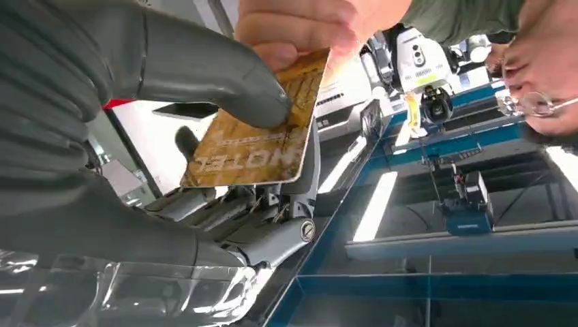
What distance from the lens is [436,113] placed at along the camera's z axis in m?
1.918

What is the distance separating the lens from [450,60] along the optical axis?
5.648 ft

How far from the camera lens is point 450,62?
5.639 feet

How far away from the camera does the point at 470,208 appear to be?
182.3 centimetres

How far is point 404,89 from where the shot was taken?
6.079 feet

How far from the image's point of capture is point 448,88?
1.810 m

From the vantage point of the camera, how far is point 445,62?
170.0cm
